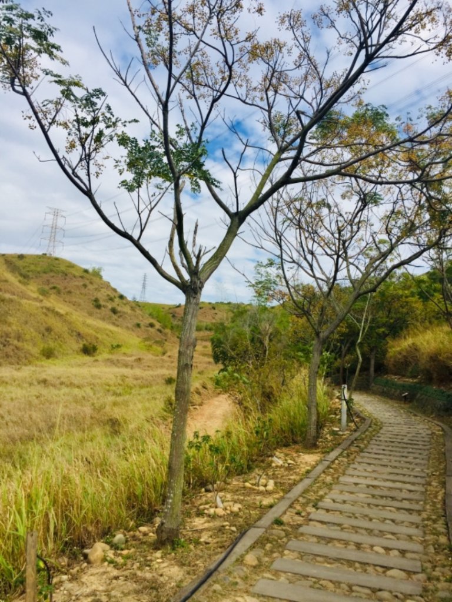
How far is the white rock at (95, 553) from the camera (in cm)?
387.5
